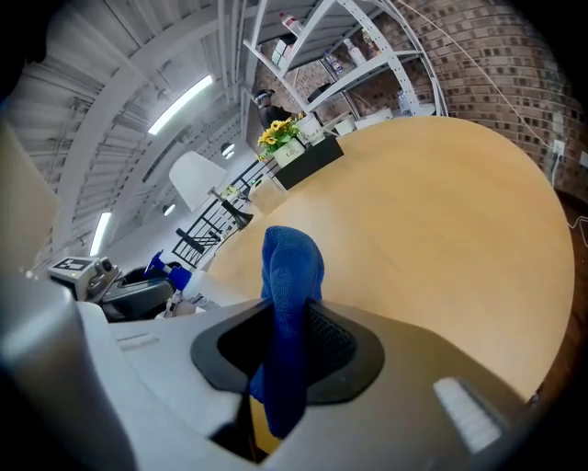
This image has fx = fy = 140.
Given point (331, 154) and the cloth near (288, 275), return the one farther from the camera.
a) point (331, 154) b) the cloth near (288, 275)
a)
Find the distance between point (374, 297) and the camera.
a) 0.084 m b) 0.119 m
b)
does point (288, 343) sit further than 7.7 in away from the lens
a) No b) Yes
a)
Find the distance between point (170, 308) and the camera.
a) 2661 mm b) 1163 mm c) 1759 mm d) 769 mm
a)
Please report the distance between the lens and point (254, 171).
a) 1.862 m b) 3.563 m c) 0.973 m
b)
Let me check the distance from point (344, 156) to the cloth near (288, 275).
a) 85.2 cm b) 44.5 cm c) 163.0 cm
b)
